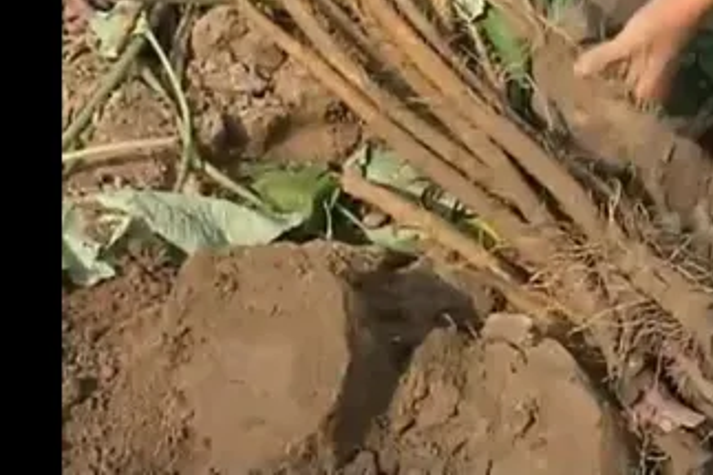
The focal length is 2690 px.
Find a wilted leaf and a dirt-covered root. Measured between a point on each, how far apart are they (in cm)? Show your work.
Wilted leaf: pixel (197, 219), depth ≈ 320.1 cm
Dirt-covered root: pixel (495, 191), depth ≈ 322.1 cm
Difference in the image plane ≈ 35.6 cm
Depth difference = 322.1 − 320.1 = 2.0 cm
Distance = √(difference in the image plane² + depth difference²) = √(35.6² + 2.0²) = 35.7 cm
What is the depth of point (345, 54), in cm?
323.3
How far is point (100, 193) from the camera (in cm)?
320.0
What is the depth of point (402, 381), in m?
3.162
